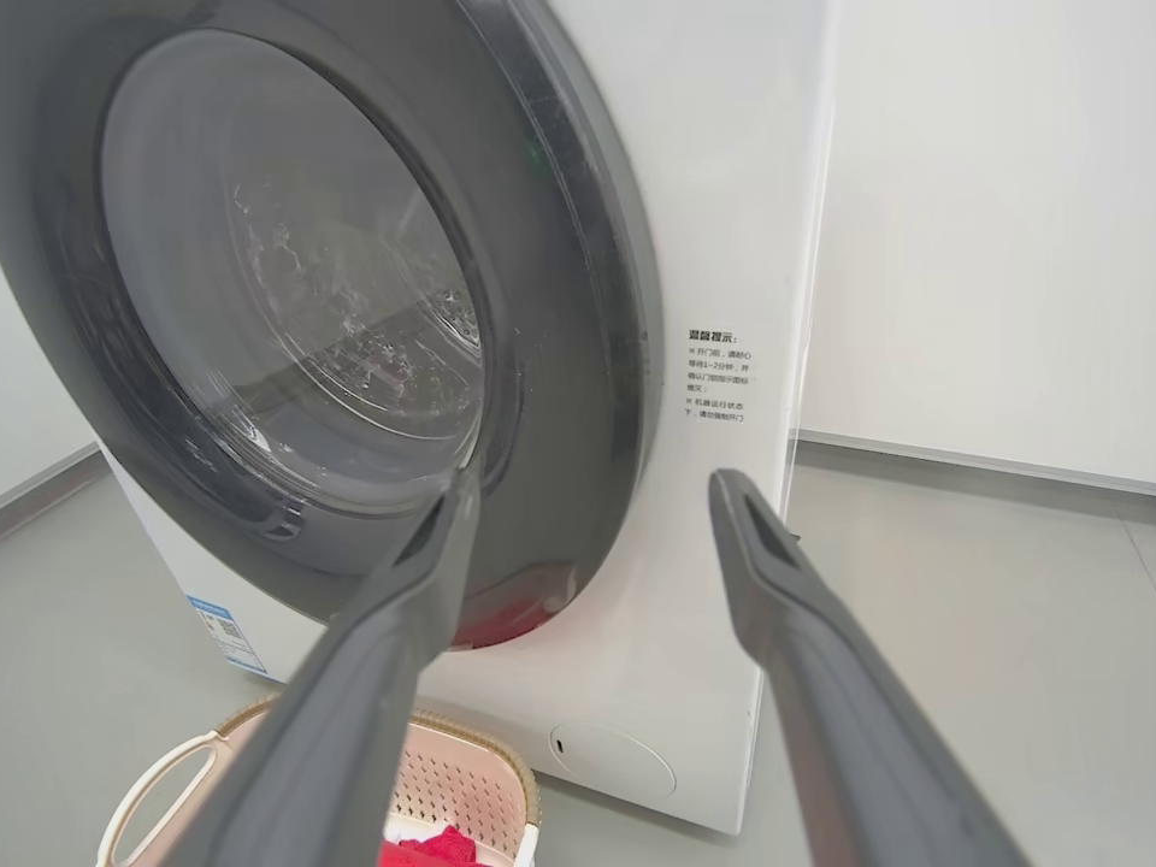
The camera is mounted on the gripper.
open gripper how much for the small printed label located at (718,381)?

Maybe 0.028 metres.

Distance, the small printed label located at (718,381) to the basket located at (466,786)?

That's roughly 0.397 metres.

